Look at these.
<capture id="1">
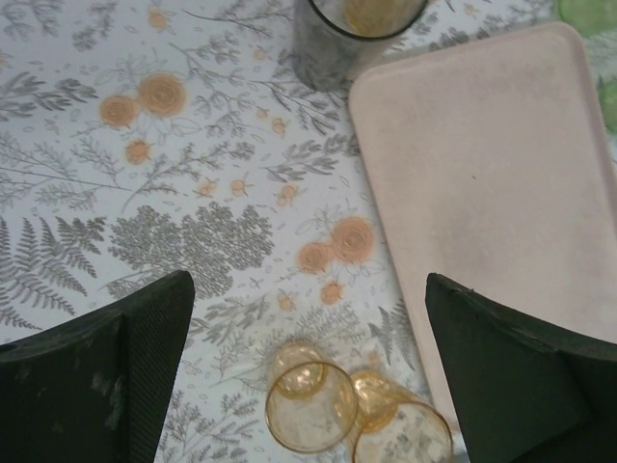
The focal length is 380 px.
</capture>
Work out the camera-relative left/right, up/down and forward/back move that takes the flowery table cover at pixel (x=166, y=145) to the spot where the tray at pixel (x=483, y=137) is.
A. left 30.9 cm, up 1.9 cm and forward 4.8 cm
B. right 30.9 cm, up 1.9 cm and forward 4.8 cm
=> B
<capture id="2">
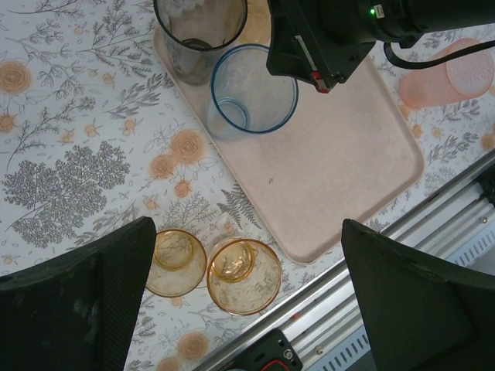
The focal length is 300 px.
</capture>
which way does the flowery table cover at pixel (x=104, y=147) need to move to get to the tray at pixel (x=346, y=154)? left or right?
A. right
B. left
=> A
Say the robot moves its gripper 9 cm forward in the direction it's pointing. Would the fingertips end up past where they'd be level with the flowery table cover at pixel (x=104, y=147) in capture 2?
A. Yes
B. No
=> B
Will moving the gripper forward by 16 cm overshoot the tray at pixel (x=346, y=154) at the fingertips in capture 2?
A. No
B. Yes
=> A
